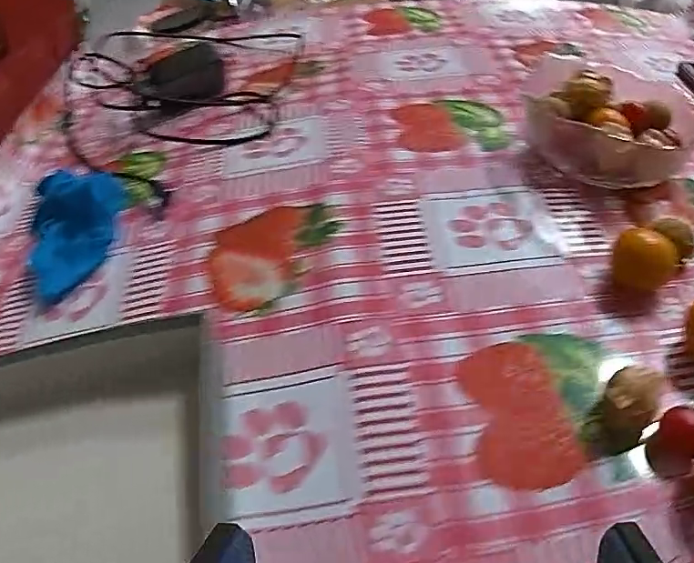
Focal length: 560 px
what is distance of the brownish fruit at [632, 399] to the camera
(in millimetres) Roughly 197 millimetres from the viewpoint.
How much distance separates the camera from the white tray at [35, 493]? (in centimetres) Depth: 22.3 centimetres.
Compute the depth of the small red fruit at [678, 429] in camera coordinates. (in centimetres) 19.1 centimetres.
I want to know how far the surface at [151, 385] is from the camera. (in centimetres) Estimated at 25.7 centimetres.
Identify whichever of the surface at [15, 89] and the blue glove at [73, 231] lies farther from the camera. Farther: the surface at [15, 89]
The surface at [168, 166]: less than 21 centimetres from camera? No
